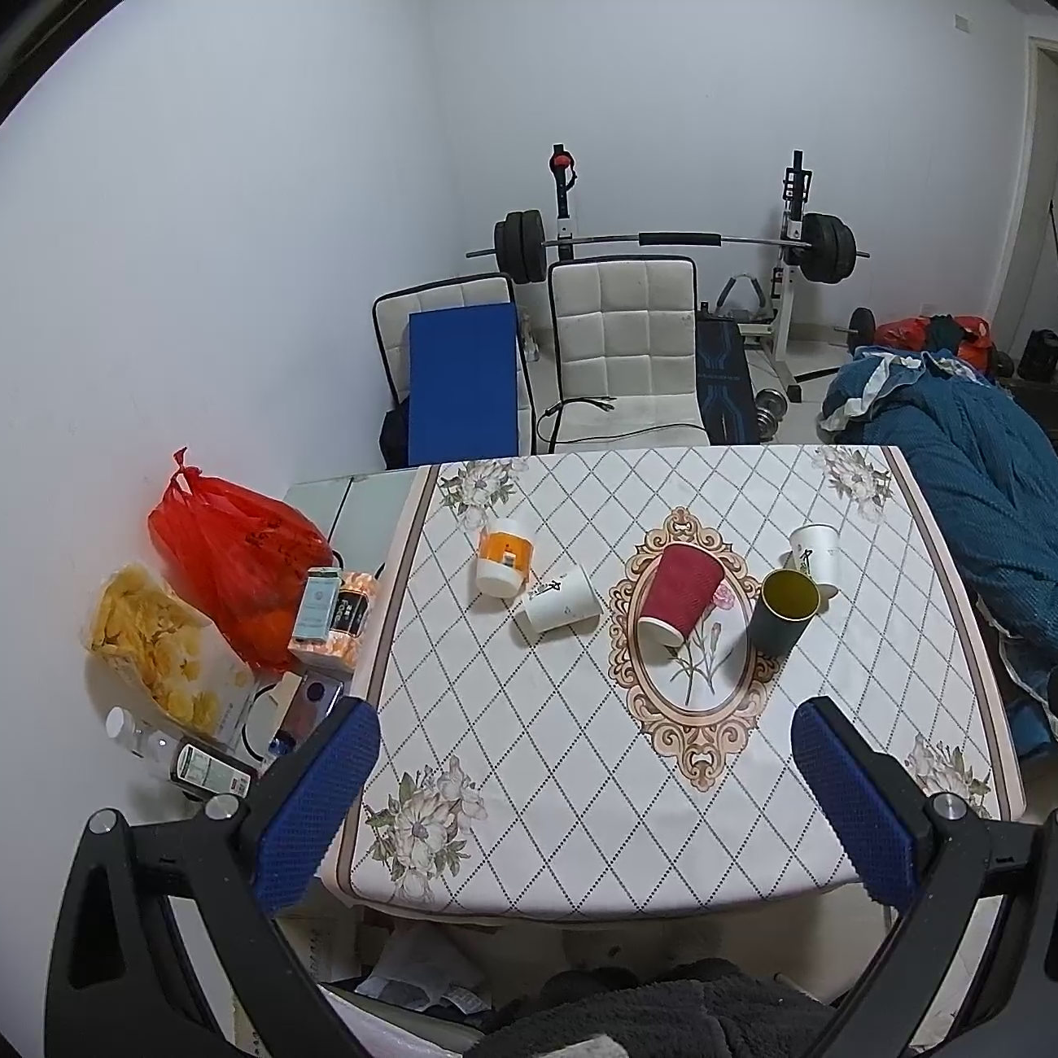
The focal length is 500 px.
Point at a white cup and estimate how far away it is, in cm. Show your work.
Position in the image: (561, 601)
Opposite edges: (527, 615), (593, 588)
Size in the image = √((593 - 527)² + (615 - 588)²) = 71 px
Actual size ≈ 9.0 cm
Distance from the camera = focal length × actual size / size in the image = 500 × 9.0 / 71 = 63.4 cm
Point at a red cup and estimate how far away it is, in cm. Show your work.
Position in the image: (687, 574)
Opposite edges: (652, 581), (704, 610)
Size in the image = √((704 - 652)² + (610 - 581)²) = 60 px
Actual size ≈ 7.5 cm
Distance from the camera = focal length × actual size / size in the image = 500 × 7.5 / 60 = 62.5 cm
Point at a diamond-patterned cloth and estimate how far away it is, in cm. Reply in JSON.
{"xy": [592, 828], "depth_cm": 50.2}
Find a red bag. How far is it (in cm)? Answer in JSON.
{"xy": [235, 548], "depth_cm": 58.0}
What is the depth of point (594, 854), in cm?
48.2
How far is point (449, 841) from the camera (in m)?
0.499
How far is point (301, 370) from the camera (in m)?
0.920
